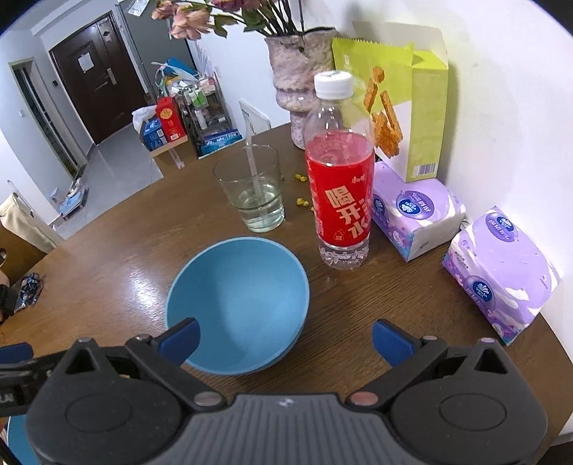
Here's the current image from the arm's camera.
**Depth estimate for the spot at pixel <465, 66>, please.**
about 198 mm

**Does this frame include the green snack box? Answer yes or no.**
yes

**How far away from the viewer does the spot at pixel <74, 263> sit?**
about 469 mm

